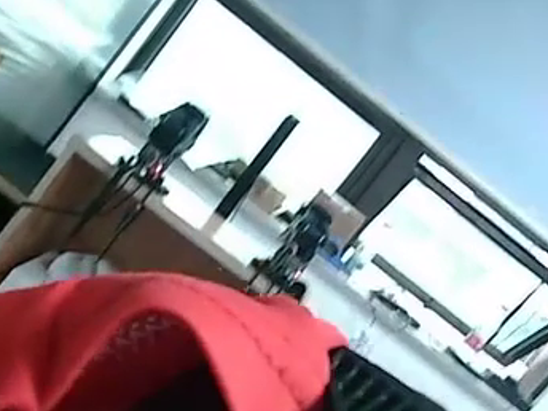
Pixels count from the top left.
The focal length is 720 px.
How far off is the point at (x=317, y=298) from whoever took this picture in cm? Approximately 255 cm.
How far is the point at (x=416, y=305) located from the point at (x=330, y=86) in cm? Approximately 84 cm.
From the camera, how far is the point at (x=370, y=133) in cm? Approximately 238 cm.
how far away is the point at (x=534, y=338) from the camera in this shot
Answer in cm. Approximately 252 cm.
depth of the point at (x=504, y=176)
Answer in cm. Approximately 231 cm.
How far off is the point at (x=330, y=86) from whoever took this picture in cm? Approximately 235 cm.
